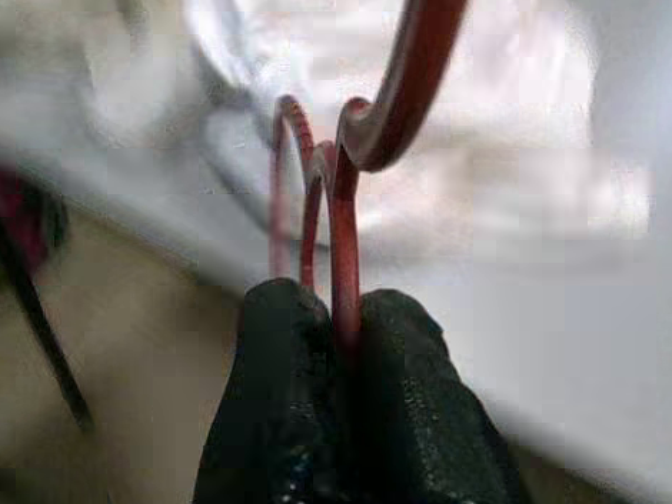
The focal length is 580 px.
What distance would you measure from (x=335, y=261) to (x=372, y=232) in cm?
22.3

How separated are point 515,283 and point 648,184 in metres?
0.121

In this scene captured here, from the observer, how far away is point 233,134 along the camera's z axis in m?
0.373

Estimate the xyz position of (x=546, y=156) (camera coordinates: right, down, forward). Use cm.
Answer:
(12.8, -5.8, 36.1)

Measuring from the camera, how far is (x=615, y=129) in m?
0.386

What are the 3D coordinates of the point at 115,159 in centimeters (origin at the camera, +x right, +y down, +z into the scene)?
(-14.1, -5.9, 35.9)

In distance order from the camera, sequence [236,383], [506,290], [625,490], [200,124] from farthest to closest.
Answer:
[200,124], [506,290], [625,490], [236,383]

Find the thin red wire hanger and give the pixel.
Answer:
(403, 64)

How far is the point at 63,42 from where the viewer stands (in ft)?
1.482

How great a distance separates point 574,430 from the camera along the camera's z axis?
0.750 ft

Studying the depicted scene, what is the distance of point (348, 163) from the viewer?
85 mm

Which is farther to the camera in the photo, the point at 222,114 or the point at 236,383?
the point at 222,114

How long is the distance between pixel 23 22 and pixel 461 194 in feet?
1.275

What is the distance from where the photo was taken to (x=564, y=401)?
237mm

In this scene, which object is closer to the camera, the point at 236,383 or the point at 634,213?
the point at 236,383

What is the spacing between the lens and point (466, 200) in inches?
12.94

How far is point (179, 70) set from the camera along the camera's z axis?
375 mm

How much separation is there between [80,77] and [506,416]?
389 millimetres
